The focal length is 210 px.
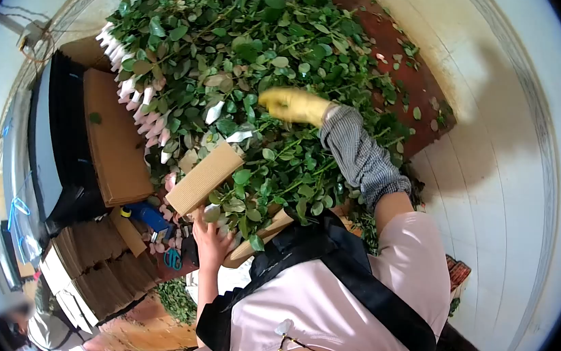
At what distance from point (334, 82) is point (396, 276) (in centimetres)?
64.1

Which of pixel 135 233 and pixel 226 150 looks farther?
pixel 135 233

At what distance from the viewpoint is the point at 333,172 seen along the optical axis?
0.568m

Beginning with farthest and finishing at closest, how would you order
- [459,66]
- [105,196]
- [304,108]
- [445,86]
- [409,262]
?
1. [445,86]
2. [459,66]
3. [105,196]
4. [304,108]
5. [409,262]

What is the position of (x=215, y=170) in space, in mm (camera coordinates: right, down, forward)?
(-152, -11, 471)

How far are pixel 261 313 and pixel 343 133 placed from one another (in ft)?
1.088

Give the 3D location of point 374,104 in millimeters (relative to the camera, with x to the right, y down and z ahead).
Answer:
(335, -246, 656)

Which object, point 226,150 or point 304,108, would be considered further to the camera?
point 226,150

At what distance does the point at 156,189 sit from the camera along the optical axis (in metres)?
0.656

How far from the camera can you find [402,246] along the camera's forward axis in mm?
212

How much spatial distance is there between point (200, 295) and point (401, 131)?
0.760 m

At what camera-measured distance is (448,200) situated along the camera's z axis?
101.1cm

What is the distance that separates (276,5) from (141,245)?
91.3cm

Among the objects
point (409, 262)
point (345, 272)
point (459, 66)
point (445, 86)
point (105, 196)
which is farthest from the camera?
point (445, 86)

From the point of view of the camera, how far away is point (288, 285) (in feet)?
0.846

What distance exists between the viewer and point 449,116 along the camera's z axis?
2.186 feet

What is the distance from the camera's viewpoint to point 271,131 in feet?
2.126

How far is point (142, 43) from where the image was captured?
47.1 centimetres

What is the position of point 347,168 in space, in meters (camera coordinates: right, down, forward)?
(0.137, -0.014, 0.415)

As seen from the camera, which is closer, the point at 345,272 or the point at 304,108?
the point at 345,272

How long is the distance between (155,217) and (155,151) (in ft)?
0.789

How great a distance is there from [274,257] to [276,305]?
0.730 feet

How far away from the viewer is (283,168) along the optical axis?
0.541 metres
